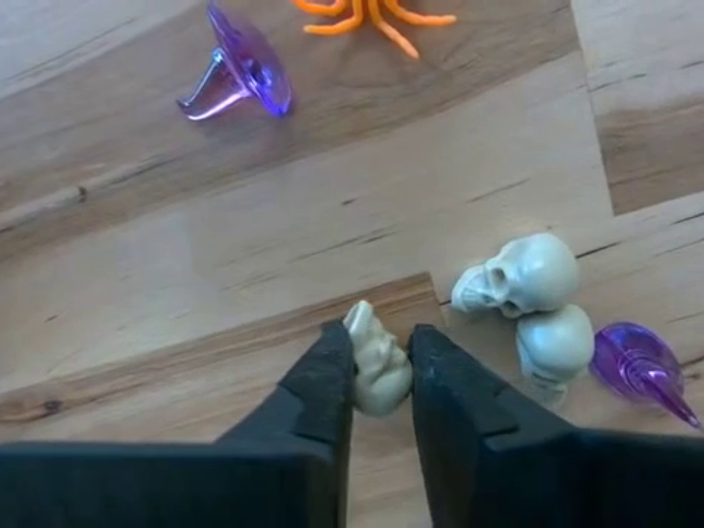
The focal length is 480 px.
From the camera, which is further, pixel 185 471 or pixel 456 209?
pixel 456 209

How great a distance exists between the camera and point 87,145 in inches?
4.16

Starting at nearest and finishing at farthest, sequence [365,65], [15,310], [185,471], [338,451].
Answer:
[185,471], [338,451], [365,65], [15,310]

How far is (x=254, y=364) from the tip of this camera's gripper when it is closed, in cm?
3.1

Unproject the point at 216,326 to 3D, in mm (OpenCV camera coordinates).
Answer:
(-33, 15, 114)

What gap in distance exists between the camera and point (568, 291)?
3.67 inches

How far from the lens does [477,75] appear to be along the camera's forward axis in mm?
94

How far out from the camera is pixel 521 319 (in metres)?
0.101

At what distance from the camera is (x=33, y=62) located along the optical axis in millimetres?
102

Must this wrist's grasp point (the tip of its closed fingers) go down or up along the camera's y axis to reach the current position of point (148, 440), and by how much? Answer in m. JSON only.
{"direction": "down", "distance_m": 0.028}

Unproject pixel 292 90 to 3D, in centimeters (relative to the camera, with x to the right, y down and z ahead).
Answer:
(-1.2, -3.6, 9.8)

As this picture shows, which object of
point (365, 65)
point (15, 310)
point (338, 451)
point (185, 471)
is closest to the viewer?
point (185, 471)

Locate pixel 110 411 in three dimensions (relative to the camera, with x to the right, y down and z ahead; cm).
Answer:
(-6.5, 4.0, 12.5)

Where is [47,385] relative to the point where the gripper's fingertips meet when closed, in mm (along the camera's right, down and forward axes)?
(-89, 13, 16)

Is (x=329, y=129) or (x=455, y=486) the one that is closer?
(x=455, y=486)

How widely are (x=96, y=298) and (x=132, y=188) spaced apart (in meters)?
0.030

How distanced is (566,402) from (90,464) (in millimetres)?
104

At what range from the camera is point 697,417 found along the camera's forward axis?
108mm

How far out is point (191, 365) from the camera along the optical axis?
0.387ft

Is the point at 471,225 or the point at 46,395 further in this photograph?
the point at 46,395

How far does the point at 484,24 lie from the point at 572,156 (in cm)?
3.1

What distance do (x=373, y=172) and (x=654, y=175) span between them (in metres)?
0.056

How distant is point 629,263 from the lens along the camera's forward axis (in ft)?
0.329

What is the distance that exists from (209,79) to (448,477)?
88 mm

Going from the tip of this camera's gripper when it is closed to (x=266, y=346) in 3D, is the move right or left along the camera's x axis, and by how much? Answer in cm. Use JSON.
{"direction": "left", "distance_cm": 2.7}

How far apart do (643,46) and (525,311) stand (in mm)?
54

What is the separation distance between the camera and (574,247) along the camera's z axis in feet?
0.330
